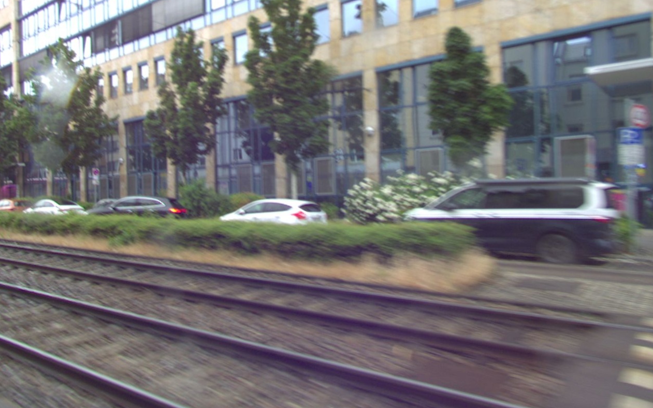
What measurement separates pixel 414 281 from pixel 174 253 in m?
6.17

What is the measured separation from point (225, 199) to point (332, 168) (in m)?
5.07

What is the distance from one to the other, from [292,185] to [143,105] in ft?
49.6

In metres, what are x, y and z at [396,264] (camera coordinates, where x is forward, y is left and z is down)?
(9.30, -1.18, 1.02)

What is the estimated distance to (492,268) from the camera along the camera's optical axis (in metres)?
8.80

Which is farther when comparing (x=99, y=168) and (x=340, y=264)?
(x=99, y=168)

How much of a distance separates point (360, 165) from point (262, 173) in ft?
17.9

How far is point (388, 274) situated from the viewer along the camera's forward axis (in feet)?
29.3

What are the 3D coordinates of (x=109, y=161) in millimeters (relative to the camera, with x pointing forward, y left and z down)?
(33043, 14596, -2755)

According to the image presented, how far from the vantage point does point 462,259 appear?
8.96m

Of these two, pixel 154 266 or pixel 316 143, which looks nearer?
pixel 154 266

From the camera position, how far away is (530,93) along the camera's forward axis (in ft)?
63.2

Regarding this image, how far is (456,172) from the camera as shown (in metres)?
20.6

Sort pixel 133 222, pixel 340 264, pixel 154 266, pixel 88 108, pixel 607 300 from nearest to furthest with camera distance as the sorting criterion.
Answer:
pixel 607 300 → pixel 340 264 → pixel 154 266 → pixel 133 222 → pixel 88 108

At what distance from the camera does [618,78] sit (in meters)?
16.8

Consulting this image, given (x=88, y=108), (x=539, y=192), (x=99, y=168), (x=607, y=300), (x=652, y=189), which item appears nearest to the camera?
(x=607, y=300)

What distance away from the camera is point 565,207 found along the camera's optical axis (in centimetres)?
1261

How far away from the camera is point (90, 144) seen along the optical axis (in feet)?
94.6

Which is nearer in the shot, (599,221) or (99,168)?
(599,221)

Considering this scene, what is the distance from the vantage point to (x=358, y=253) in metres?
9.92

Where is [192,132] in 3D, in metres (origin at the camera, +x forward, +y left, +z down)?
(22.72, 6.06, -3.13)

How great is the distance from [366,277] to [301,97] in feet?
40.7

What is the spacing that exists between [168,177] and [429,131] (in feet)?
56.4
